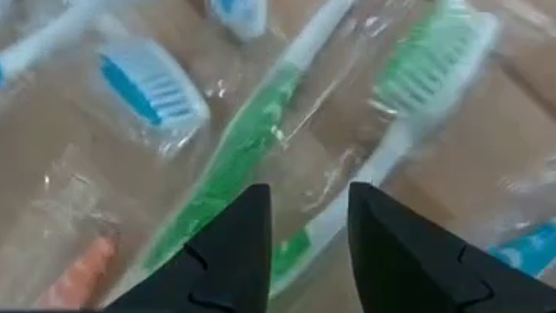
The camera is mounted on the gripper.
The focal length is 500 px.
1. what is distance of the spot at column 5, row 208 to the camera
5.3in
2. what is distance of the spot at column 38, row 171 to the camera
5.3in
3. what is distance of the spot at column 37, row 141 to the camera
5.3in
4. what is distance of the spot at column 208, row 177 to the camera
4.9in
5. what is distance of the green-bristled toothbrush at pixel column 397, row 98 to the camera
4.6in
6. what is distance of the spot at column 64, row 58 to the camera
5.1in
